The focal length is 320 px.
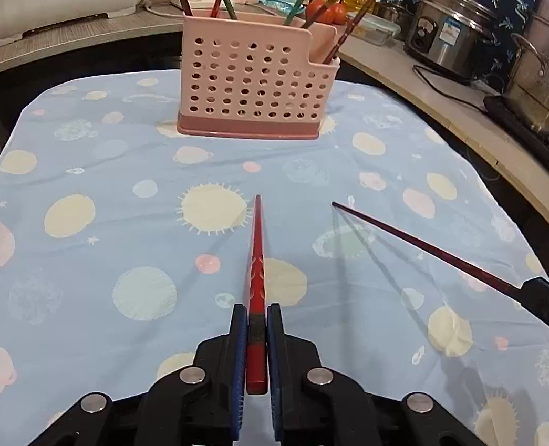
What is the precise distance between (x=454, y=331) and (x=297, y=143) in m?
0.282

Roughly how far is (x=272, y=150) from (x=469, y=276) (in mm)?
268

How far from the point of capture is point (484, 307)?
0.275m

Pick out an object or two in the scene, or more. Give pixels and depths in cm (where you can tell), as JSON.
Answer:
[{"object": "pink perforated utensil holder", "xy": [256, 84], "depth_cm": 34.1}, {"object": "red chopstick", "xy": [256, 266]}, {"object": "blue planet-print cloth", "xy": [97, 255], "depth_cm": 23.4}, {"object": "rice cooker", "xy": [447, 29], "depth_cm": 66.8}]

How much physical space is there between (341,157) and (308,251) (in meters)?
0.166

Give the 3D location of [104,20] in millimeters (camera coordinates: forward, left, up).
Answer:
(521, 354, 438)

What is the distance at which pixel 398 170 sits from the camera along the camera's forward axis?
407 mm

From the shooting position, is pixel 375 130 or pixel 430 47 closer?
pixel 375 130

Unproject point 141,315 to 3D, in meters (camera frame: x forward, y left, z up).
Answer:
(0.209, 0.094, -0.066)

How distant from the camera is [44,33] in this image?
0.451 m

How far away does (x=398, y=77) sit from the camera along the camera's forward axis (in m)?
0.618

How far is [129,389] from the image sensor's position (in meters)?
0.172

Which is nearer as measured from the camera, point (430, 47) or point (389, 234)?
point (389, 234)

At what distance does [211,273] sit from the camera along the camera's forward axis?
24.7 centimetres

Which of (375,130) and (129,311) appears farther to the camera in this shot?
(375,130)

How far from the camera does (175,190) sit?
0.984 feet

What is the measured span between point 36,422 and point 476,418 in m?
0.327

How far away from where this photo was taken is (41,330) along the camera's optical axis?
0.586 ft
